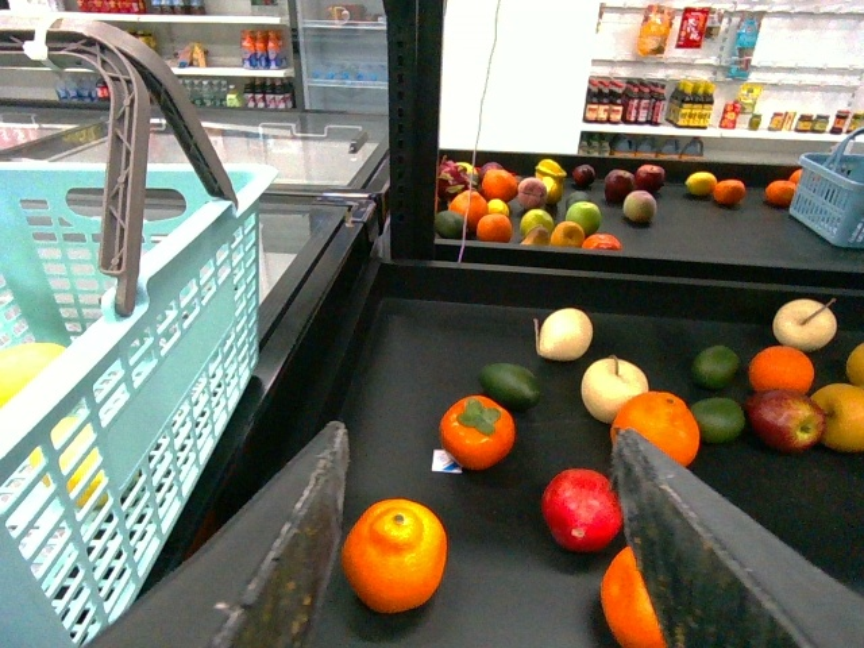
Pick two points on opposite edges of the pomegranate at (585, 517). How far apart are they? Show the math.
Real span: about 8.0 cm
Endpoints: (562, 471), (601, 549)
Span in the image = sqrt((601 - 562)^2 + (549 - 471)^2) = 87 px
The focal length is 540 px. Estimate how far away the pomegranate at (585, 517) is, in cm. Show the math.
Distance from the camera = focal length * real span / span in the image = 540 * 8.0 / 87 = 49.7 cm
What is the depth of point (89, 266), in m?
0.502
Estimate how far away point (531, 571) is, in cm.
51.4
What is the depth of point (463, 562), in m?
0.522
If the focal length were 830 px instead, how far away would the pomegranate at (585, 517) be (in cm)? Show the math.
Distance from the camera = focal length * real span / span in the image = 830 * 8.0 / 87 = 76.3 cm
